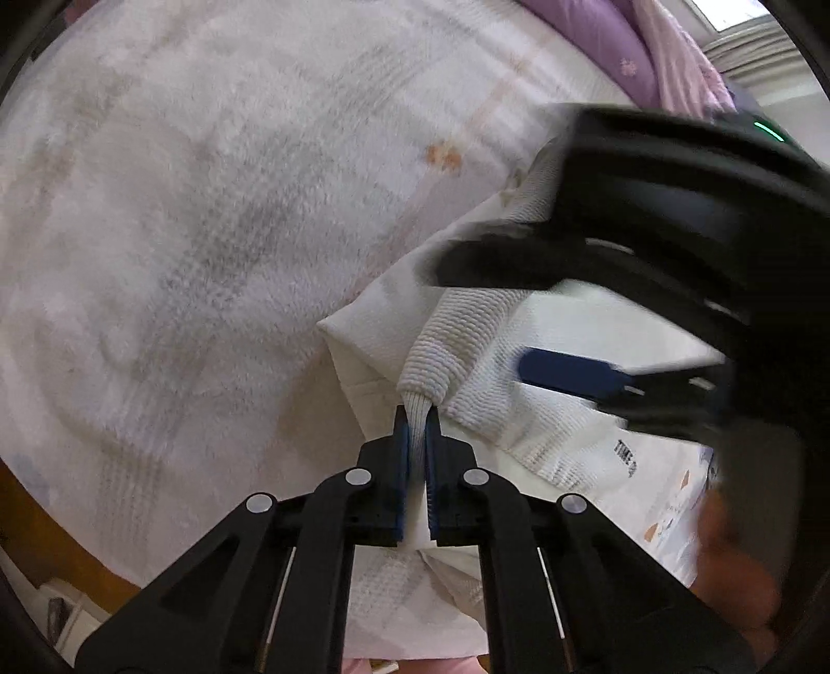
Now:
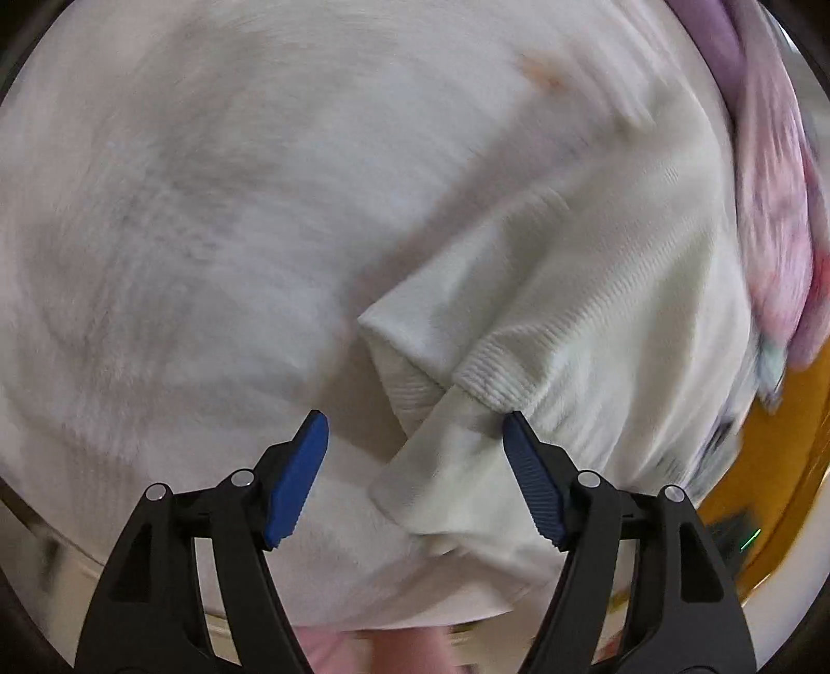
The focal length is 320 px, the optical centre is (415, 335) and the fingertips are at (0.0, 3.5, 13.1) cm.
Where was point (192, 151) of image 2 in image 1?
[213, 238]
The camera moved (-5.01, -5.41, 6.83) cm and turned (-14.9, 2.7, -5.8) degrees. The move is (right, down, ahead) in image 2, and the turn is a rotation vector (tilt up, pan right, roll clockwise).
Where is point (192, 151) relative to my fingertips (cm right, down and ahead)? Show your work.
Match in image 1: (213, 238)
Lens distortion: too large to triangulate
Depth by eye ≈ 11.5 cm
Right of the camera ≈ -11.6 cm
Down from the camera ≈ -9.6 cm
From the fingertips = (right, down, depth) - fingertips = (-11.6, -9.6, 11.5) - (0.0, 3.5, 13.1) = (-11.6, -13.1, -1.6) cm
Would closing now pinch that exact spot? no
